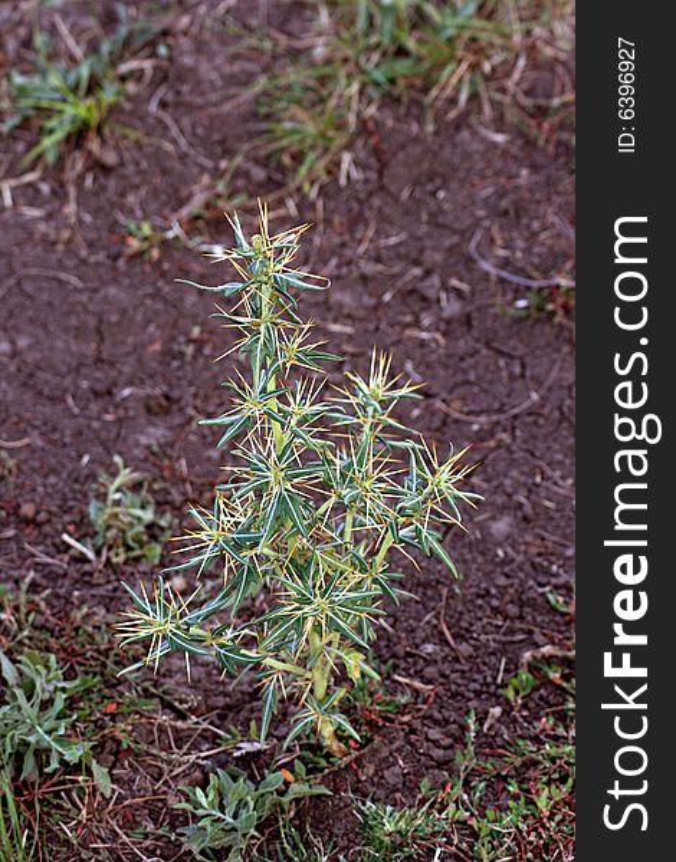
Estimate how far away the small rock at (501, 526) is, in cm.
308.4
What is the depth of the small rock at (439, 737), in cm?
263.9
